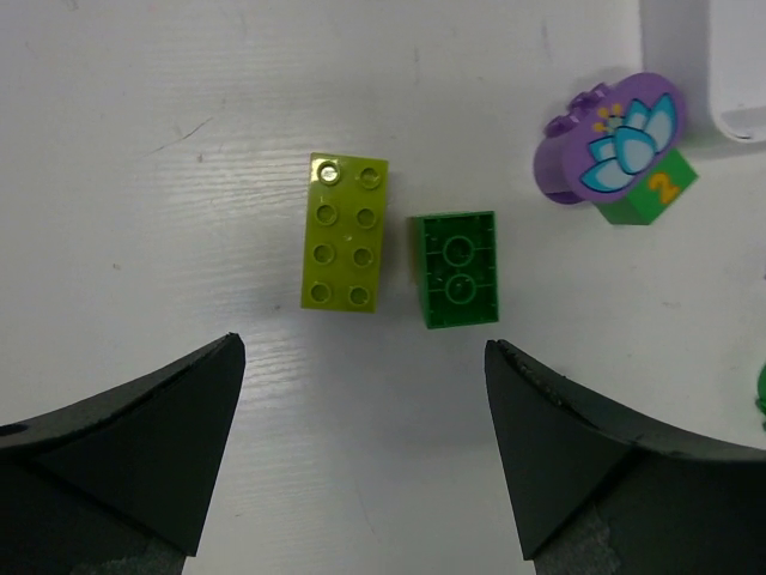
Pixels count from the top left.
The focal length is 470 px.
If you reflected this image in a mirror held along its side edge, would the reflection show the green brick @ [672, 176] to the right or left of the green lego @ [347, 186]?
Left
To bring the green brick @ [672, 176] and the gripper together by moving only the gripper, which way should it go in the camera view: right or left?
Right
